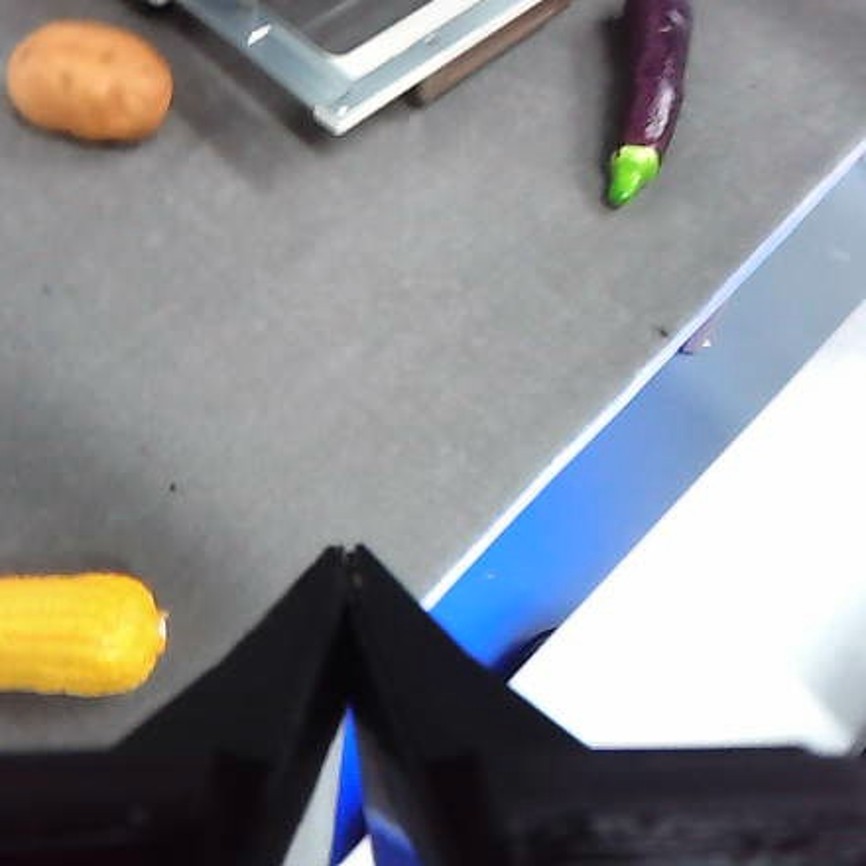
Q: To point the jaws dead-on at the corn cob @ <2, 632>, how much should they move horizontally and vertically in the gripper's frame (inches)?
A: Shift 5.3 inches left and 5.5 inches down.
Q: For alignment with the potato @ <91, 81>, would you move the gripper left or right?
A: The potato @ <91, 81>? left.
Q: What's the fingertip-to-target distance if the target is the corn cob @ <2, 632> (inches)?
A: Looks like 10.7 inches.
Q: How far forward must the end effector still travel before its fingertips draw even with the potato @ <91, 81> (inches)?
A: That'd be 15.9 inches.
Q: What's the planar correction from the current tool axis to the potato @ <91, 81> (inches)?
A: Go 5.4 inches left and 2.4 inches up.
